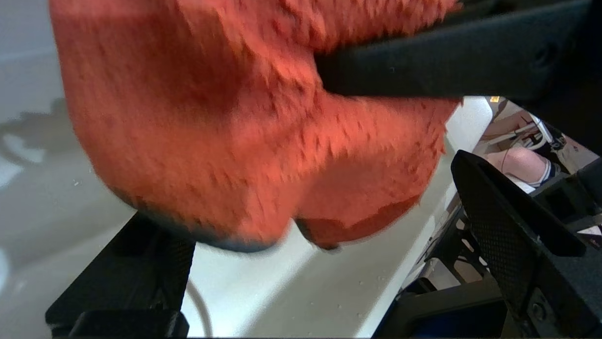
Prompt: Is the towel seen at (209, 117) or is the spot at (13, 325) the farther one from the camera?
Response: The spot at (13, 325)

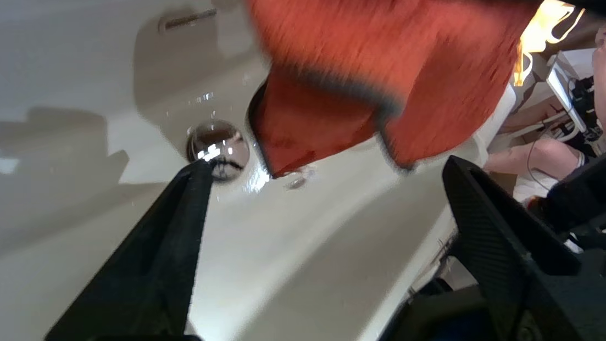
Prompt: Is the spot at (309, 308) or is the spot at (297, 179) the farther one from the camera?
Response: The spot at (297, 179)

